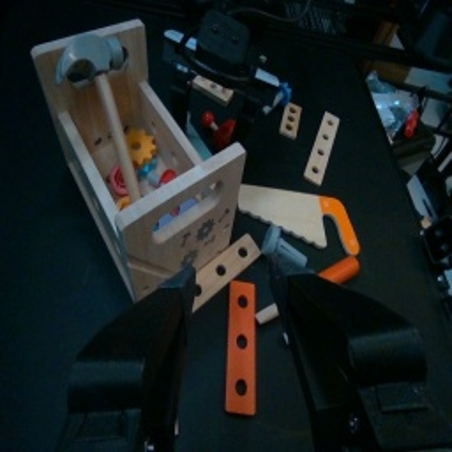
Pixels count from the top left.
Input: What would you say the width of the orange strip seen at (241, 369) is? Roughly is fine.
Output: 0.03 metres.
